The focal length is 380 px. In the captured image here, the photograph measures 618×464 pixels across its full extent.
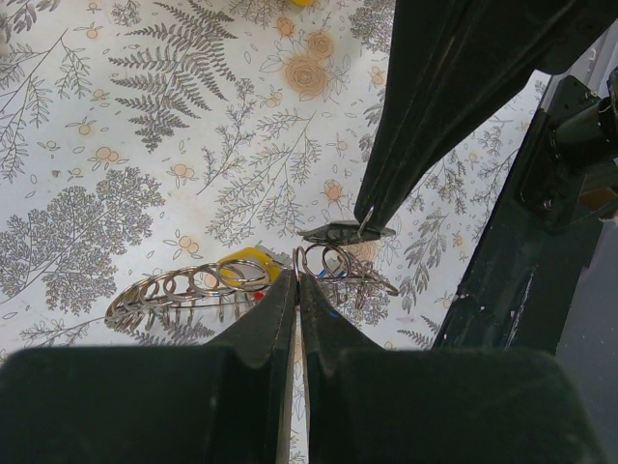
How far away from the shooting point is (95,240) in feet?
0.932

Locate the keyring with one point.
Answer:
(184, 288)

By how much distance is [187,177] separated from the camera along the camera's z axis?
0.313 metres

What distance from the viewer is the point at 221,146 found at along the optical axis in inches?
12.88

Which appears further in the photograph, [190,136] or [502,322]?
[502,322]

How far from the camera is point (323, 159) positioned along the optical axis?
35.1cm

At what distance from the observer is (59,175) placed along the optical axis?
28.7cm

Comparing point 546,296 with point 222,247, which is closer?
point 222,247

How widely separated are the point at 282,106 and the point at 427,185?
0.161 metres

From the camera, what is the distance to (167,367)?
32mm

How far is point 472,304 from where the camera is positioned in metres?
0.362

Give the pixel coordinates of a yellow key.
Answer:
[246, 255]

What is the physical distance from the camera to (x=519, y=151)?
42.3 centimetres

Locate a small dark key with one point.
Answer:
(333, 233)

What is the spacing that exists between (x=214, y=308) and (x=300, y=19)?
0.294 meters

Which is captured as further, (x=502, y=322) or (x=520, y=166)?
(x=520, y=166)

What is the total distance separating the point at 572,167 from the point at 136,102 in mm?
459

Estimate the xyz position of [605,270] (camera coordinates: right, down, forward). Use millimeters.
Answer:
(341, 39, 419)

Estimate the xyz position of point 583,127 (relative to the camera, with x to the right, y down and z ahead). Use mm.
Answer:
(296, -114, 392)

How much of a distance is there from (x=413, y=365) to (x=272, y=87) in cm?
35.5
